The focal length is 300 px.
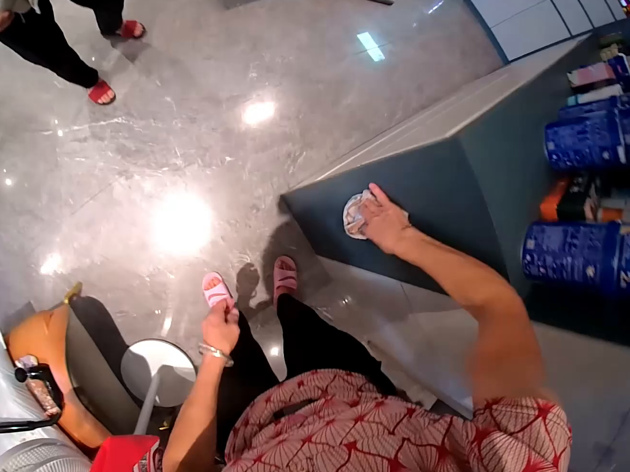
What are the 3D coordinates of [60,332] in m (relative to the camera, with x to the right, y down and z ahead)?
(-0.691, 0.273, 0.553)

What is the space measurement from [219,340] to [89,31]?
4.824 ft

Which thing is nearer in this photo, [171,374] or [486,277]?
[486,277]

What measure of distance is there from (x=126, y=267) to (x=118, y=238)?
0.393ft

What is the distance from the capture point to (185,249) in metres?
1.056

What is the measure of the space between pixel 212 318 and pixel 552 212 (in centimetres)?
58.0

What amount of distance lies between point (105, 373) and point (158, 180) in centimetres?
72.8

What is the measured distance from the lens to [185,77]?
1.009 meters

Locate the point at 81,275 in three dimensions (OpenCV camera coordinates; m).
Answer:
(-0.928, 0.166, 0.903)

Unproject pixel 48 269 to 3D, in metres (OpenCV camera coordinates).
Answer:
(-1.091, 0.149, 0.842)

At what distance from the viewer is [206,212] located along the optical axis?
107.6 centimetres

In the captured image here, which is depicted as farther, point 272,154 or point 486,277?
point 272,154

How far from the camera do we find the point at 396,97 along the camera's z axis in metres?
1.295

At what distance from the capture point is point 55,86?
796mm

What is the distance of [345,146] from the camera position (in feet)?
3.928

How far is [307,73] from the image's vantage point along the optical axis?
3.787 ft

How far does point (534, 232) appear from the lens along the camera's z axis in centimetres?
34.8

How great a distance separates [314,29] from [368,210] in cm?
106.2

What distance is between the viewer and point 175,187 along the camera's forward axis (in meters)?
1.037

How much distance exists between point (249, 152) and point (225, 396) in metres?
0.878
